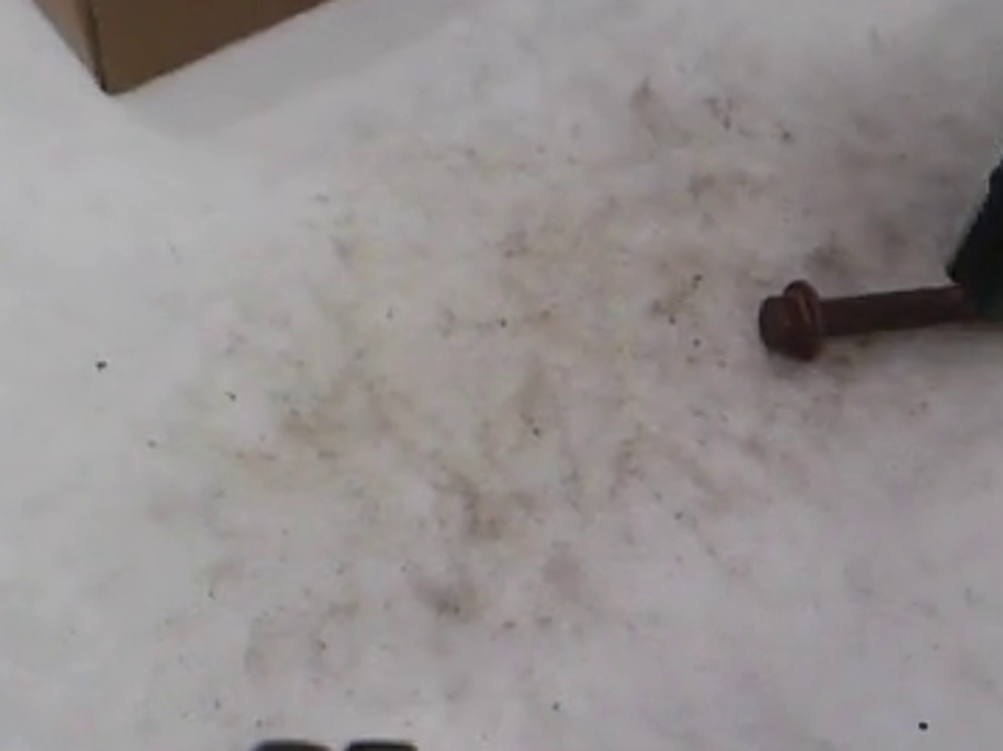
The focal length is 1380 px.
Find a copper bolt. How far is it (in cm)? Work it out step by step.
Pixel: (799, 318)
Edges: (760, 320), (962, 320)
Apparent span = 962 - 760 = 202 px
Actual span ≈ 5.3 cm
Distance = focal length × actual span / apparent span = 1380 × 5.3 / 202 = 36.2 cm
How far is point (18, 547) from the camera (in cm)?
33.1
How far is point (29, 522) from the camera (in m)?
0.335
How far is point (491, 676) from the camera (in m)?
0.313
